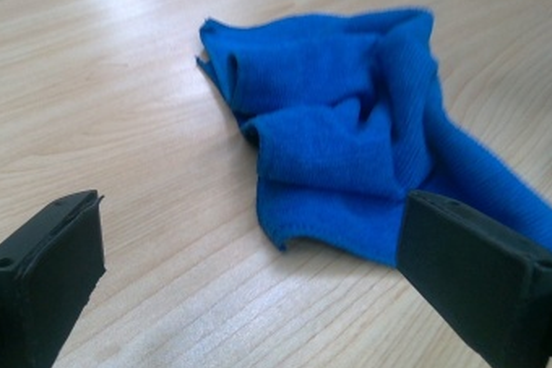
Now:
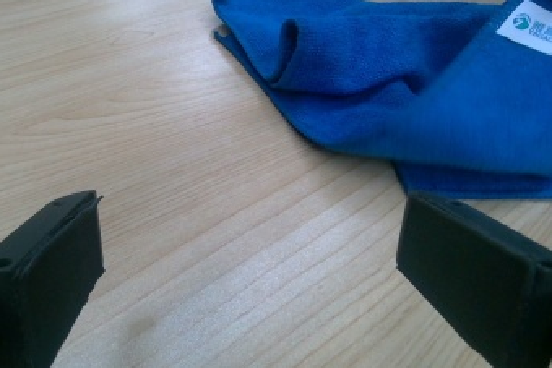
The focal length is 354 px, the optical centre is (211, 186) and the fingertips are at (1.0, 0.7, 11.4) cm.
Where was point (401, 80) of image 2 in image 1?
[355, 98]
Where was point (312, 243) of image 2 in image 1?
[272, 264]
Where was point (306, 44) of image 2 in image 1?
[248, 74]
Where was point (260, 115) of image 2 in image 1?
[226, 140]
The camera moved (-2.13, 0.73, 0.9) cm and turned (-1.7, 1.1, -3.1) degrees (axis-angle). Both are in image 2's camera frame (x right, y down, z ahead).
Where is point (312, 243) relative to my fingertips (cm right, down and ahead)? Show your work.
In image 1: (272, 264)
Lens distortion: small
Without the rotation = (272, 264) rotated by (1.7, -1.1, 3.1) degrees = (261, 256)
Disparity in x = 261 - 312 = -51 px
Pixels from centre = 261 - 211 = 50 px
Depth = (focal length * move right - pixels from centre * move ahead) / disparity = (354 * (-2.13) - 50 * 0.9) / (-51) = (-754.02 - 45) / (-51) = -799.02 / (-51) = 15.7 cm
Right of the camera = (x - centre x) * depth / focal length = (312 - 211) * 15.7 / 354 = 4.5 cm
Down from the camera = (y - centre y) * depth / focal length = (243 - 186) * 15.7 / 354 = 2.5 cm
Offset = (right, down, depth) - fingertips = (4.5, 2.5, 15.7) - (1.0, 0.7, 11.4) = (3.5, 1.8, 4.3) cm
If I closed now, would that point be between the fingertips? no
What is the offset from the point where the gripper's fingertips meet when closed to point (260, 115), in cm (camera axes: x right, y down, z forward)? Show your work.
In image 1: (226, 140)
Lens distortion: small
Without the rotation = (226, 140) rotated by (1.7, -1.1, 3.1) degrees = (222, 130)
Disparity in x = 222 - 260 = -38 px
Pixels from centre = 222 - 211 = 11 px
Depth = (focal length * move right - pixels from centre * move ahead) / disparity = (354 * (-2.13) - 11 * 0.9) / (-38) = (-754.02 - 9.9) / (-38) = -763.92 / (-38) = 20.1 cm
Right of the camera = (x - centre x) * depth / focal length = (260 - 211) * 20.1 / 354 = 2.8 cm
Down from the camera = (y - centre y) * depth / focal length = (115 - 186) * 20.1 / 354 = -4.0 cm
Offset = (right, down, depth) - fingertips = (2.8, -4.0, 20.1) - (1.0, 0.7, 11.4) = (1.8, -4.7, 8.7) cm
If I closed now, would that point be between the fingertips? no
